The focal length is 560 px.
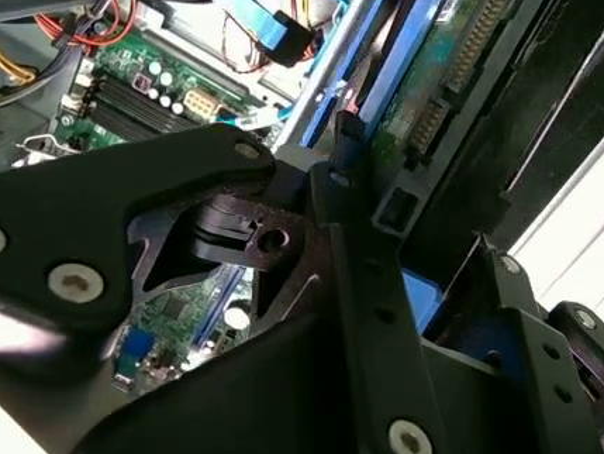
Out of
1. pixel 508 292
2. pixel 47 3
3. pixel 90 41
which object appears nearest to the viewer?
pixel 508 292

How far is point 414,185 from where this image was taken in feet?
0.389

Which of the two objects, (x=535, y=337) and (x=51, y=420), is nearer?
(x=51, y=420)

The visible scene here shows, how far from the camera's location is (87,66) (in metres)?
0.380

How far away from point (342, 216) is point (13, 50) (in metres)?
0.379

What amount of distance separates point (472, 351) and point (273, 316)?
0.130ft

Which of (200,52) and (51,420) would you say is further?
(200,52)

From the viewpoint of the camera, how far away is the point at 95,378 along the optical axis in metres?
0.072

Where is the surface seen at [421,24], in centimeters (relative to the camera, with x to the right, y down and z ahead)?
(3.2, -5.4, 14.4)

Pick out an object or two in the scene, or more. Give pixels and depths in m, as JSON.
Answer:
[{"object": "disk", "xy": [472, 43], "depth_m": 0.111}]

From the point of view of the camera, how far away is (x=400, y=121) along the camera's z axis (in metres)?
0.132

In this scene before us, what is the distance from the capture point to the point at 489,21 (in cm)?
10.9

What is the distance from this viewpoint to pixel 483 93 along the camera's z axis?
4.38 inches

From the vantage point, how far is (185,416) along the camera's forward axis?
0.065 m

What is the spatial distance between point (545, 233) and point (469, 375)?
0.351 meters

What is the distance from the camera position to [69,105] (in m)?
0.381

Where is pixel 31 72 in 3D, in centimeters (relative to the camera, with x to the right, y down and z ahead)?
(-17.1, -9.8, 36.7)

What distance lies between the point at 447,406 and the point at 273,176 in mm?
57
